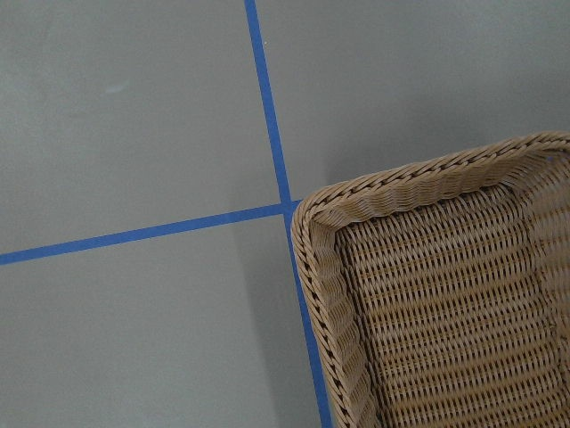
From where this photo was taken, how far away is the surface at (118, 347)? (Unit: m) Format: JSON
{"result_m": 0.390}
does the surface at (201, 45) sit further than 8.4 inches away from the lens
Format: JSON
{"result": true}
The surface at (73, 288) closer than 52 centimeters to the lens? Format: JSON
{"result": true}
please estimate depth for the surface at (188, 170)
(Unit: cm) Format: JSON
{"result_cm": 39.7}
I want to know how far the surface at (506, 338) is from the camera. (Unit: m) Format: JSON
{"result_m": 0.360}
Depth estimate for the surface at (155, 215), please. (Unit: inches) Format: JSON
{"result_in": 15.6}
